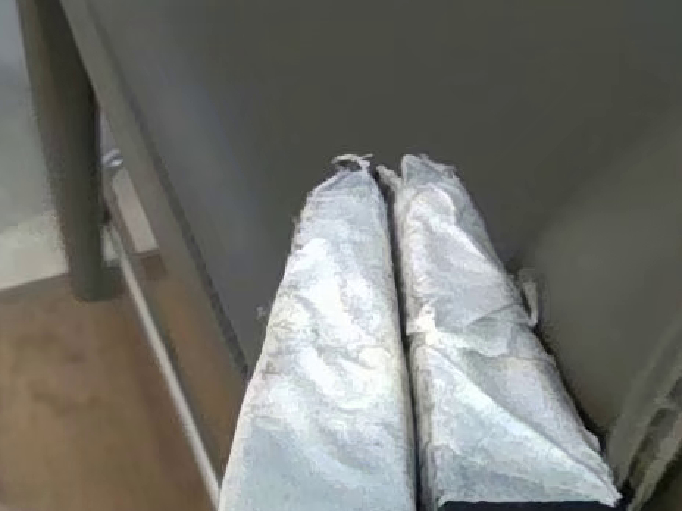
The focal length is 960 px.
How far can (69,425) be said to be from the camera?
837 mm

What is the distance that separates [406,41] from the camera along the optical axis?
1.090ft

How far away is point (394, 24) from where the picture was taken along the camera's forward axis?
13.24 inches

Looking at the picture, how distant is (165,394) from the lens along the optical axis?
86.5cm

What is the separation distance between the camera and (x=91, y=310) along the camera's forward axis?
0.885 metres

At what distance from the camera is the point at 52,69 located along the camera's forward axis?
0.552 metres

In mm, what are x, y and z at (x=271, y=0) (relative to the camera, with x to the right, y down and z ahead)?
(-25, -91, 338)

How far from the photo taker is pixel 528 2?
0.351 meters

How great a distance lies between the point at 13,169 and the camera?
37.03 inches

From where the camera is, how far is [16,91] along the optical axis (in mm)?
978
